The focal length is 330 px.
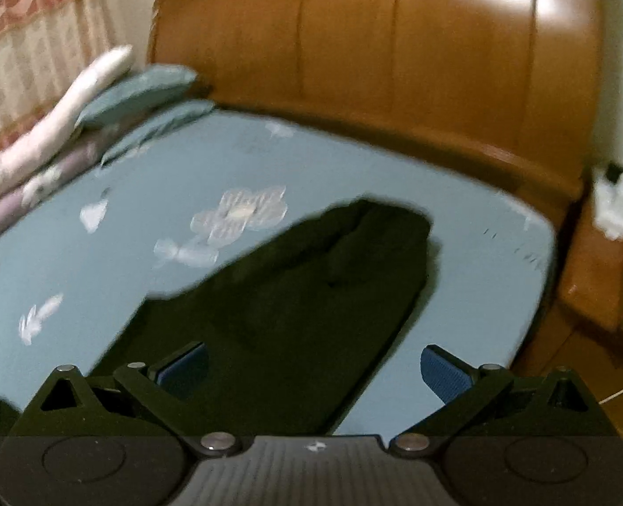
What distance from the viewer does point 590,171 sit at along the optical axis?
38.0cm

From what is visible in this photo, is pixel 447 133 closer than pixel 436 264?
No

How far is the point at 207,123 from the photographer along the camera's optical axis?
938 millimetres

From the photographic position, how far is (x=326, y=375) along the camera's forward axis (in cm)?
28.6

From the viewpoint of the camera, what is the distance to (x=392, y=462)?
4.9 cm

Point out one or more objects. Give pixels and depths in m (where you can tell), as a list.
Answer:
- wooden nightstand (615, 298)
- wooden headboard (372, 55): 0.556 m

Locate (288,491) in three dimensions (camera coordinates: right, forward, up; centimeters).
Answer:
(-0.4, 4.3, -3.8)

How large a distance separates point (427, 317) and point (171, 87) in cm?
102.3

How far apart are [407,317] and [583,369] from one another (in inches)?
11.82

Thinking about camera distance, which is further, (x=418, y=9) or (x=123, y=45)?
(x=123, y=45)

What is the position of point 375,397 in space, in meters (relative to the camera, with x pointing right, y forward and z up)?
(0.060, 0.283, -0.135)

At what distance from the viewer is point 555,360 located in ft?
1.244

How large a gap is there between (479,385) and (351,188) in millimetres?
490

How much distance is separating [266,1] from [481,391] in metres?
0.938

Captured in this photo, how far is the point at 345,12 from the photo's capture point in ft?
1.784

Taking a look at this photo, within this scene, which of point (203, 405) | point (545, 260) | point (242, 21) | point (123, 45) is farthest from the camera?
point (123, 45)

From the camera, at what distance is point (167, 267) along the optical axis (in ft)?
1.491

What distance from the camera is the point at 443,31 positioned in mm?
431
